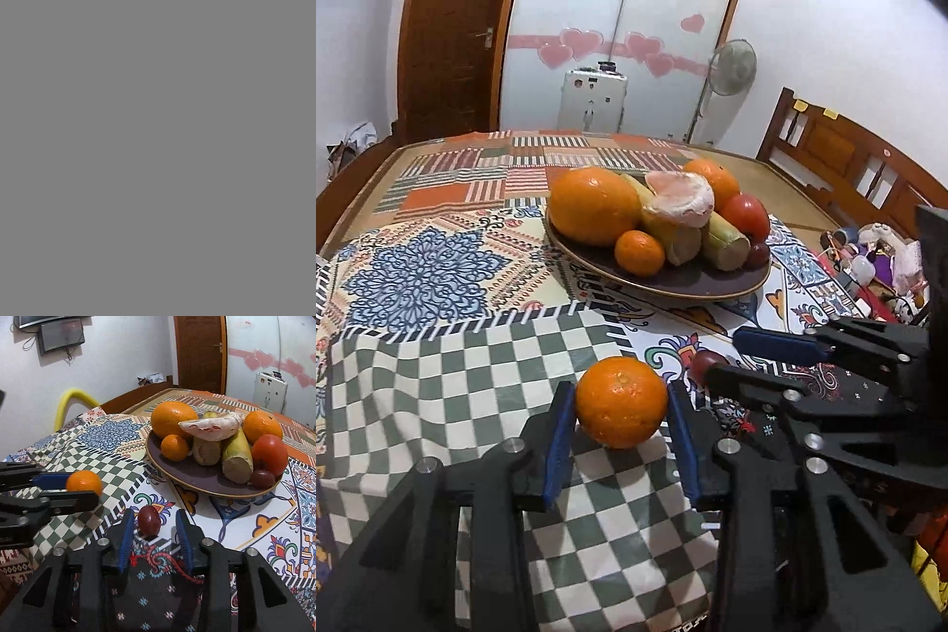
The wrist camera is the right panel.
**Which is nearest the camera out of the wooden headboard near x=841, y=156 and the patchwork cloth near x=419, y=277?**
The patchwork cloth, I think.

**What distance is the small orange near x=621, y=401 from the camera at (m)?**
Around 0.103 metres.

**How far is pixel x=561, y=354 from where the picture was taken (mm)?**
Roughly 165 millimetres.

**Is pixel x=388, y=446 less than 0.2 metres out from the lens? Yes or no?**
Yes.

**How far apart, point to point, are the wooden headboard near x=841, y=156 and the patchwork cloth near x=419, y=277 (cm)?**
Around 161.6 centimetres.

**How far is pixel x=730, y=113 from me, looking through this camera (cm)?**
Roughly 165.4 centimetres.

